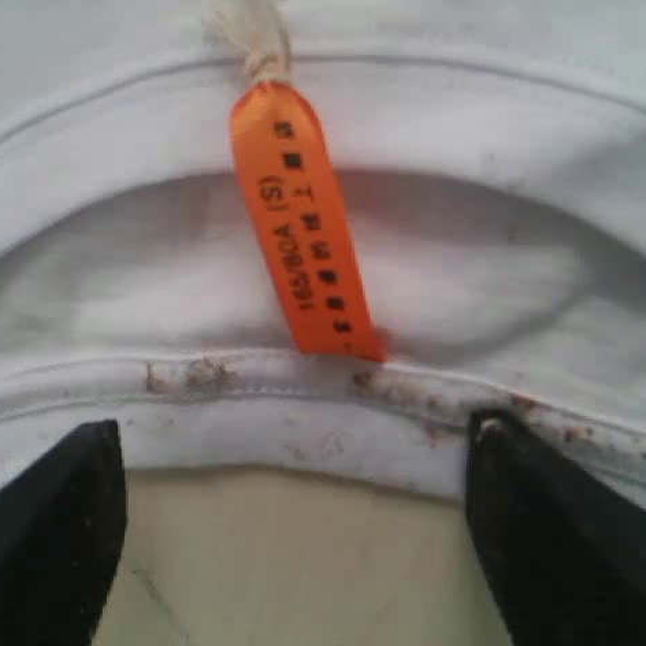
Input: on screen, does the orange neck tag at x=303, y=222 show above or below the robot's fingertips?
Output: above
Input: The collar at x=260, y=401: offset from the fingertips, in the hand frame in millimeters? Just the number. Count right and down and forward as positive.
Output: -6, -8, +9
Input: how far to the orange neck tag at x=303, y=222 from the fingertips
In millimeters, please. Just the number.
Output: 45
